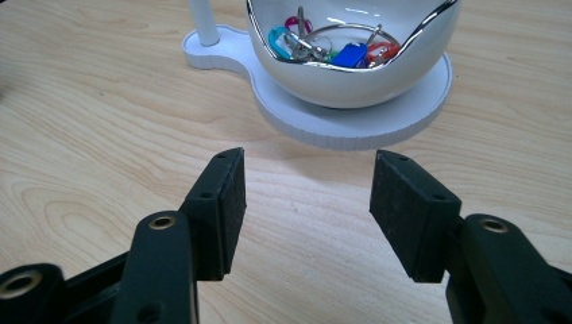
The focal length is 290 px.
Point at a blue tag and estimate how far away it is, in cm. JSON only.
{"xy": [350, 58], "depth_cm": 20.9}
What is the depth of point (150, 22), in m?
0.364
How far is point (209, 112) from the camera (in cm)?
25.7
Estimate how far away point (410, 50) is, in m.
0.157
